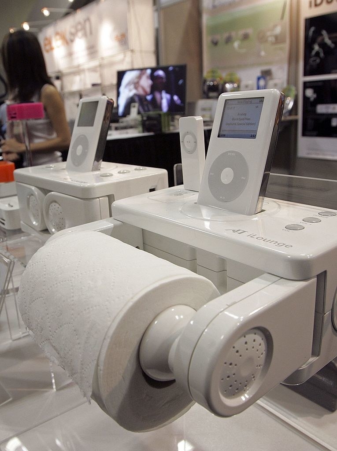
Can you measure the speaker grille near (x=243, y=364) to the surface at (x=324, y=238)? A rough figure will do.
~12 centimeters
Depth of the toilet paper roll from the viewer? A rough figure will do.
I'd estimate 43 centimeters.
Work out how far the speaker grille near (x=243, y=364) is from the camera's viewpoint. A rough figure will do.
I'd say 42 centimeters.
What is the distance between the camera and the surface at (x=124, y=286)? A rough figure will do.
Depth: 44 centimeters.
